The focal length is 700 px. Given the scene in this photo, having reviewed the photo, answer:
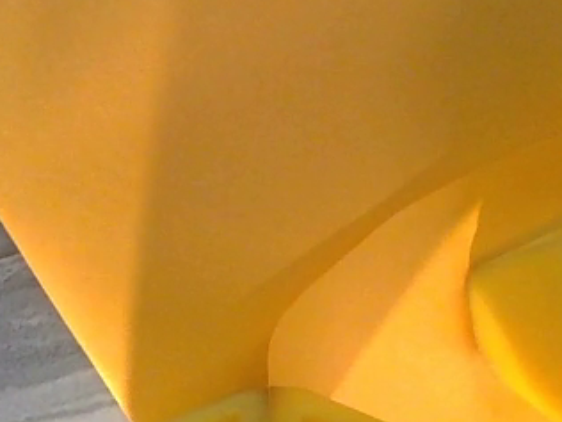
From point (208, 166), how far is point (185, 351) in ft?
0.080

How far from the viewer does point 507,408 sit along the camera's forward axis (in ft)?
0.348

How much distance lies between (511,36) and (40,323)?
0.259 ft

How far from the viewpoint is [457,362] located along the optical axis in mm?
103

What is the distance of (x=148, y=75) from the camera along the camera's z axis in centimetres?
9.0

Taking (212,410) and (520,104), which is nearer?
(212,410)

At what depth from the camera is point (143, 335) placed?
0.091m

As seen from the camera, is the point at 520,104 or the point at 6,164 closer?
the point at 6,164

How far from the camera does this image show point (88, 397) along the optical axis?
90 millimetres

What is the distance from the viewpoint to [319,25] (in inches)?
3.81

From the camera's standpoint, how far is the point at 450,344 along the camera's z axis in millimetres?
103

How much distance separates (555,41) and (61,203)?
78 millimetres

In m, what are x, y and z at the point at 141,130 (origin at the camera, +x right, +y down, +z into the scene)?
(-0.018, -0.010, 0.090)

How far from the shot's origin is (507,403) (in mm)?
106

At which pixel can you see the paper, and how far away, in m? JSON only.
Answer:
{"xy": [210, 6], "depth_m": 0.092}

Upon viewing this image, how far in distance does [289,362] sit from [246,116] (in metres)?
0.034

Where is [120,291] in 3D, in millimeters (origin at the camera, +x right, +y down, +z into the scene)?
(-21, 10, 90)
